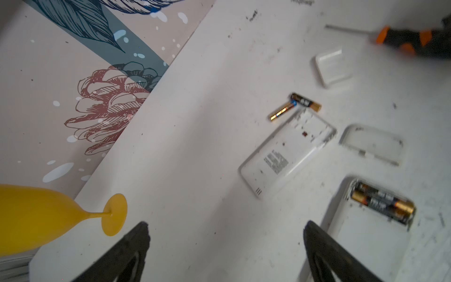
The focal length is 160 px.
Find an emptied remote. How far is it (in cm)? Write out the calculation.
Pixel: (288, 150)
Edge pixels: (251, 189), (320, 117)
Apparent size = √((320 − 251)² + (189 − 117)²) = 100 px
Real size ≈ 12.7 cm
Depth = focal length × real size ÷ apparent size = 160 × 12.7 ÷ 100 = 20.3 cm
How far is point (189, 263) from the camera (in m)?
0.231
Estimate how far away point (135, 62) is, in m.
0.390
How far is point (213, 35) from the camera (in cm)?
37.0
